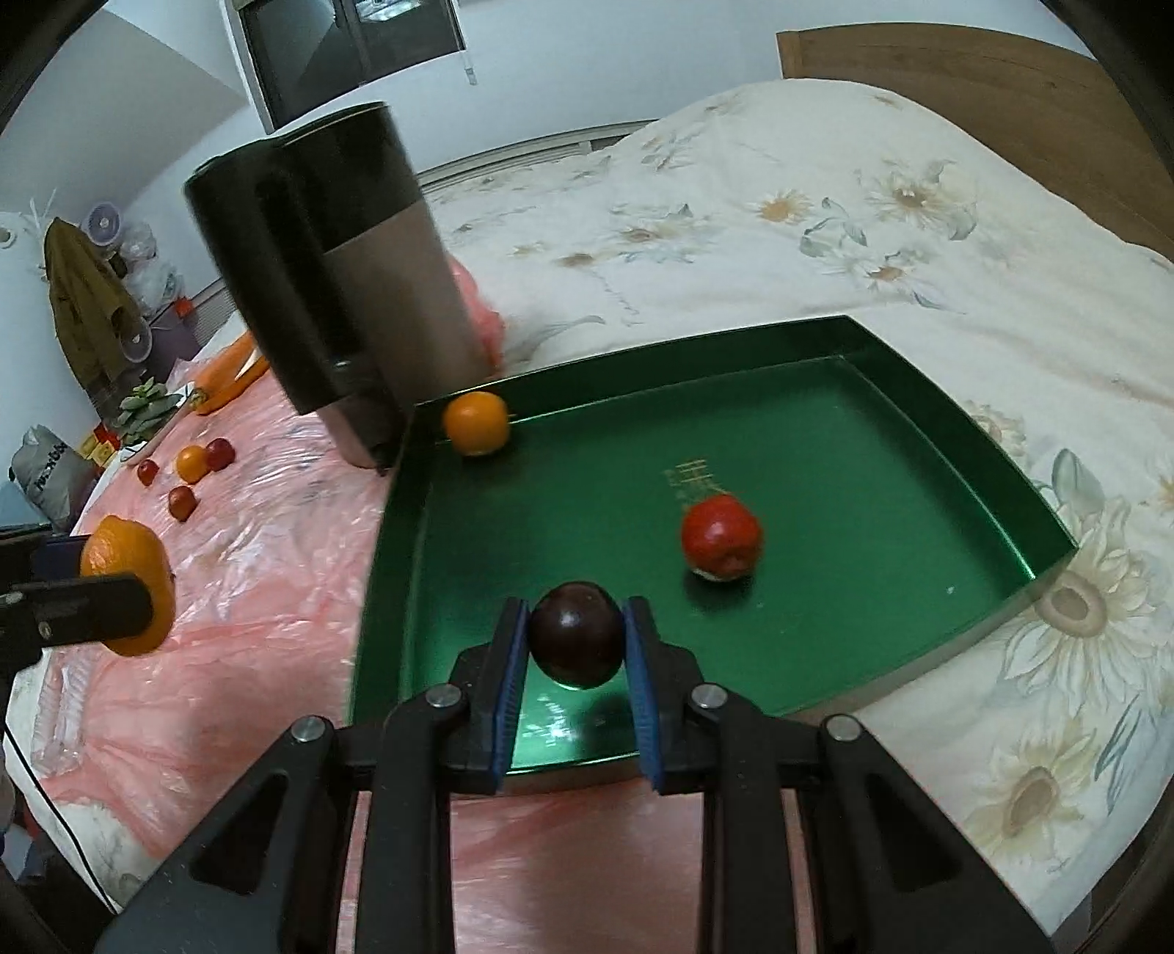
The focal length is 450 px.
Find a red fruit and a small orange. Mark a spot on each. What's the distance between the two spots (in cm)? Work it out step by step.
Red fruit: at (720, 536), depth ≈ 15.7 cm
Small orange: at (478, 423), depth ≈ 24.4 cm
Gap across the image ≈ 11.9 cm
Depth gap = 24.4 − 15.7 = 8.7 cm
Total distance = √(gap across the image² + depth gap²) = √(11.9² + 8.7²) = 14.7 cm
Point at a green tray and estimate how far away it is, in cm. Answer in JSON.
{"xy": [918, 456], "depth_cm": 19.6}
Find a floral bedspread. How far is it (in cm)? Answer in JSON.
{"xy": [844, 221], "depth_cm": 39.2}
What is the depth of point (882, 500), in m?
0.182
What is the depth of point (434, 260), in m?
0.252
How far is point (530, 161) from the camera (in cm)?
153.5
